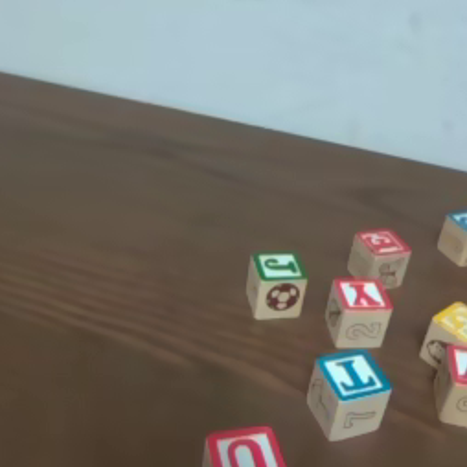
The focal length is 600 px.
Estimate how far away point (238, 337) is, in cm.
35.8
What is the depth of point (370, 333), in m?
0.357
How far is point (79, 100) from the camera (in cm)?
63.9
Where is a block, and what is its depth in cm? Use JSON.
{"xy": [348, 396], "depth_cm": 28.9}
